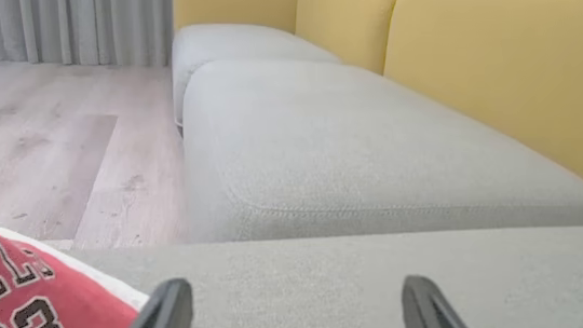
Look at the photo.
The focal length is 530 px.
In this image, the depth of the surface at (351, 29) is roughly 193.1cm.
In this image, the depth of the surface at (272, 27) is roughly 276.5cm.
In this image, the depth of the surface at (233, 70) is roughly 134.1cm.
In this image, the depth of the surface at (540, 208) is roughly 68.4cm.
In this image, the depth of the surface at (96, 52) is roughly 347.4cm.
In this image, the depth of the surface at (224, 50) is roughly 180.5cm.
